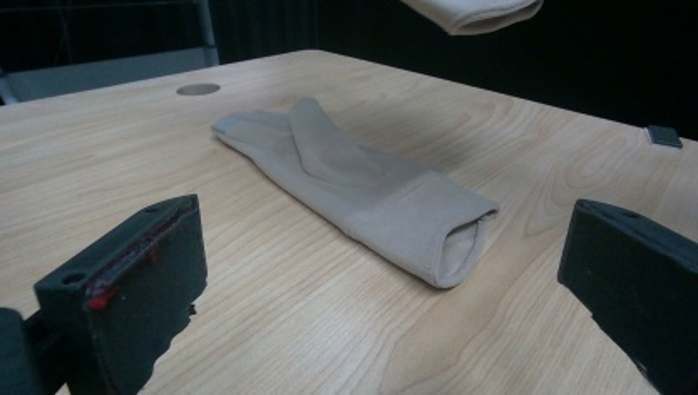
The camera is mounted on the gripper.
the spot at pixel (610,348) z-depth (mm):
148
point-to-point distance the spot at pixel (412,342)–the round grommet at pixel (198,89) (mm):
400
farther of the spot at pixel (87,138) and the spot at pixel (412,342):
spot at pixel (87,138)
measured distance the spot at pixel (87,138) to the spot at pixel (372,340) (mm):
309
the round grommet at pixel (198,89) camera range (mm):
435
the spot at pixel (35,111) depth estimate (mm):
365
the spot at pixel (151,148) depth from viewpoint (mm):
299
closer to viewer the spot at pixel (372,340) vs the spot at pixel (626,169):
spot at pixel (372,340)
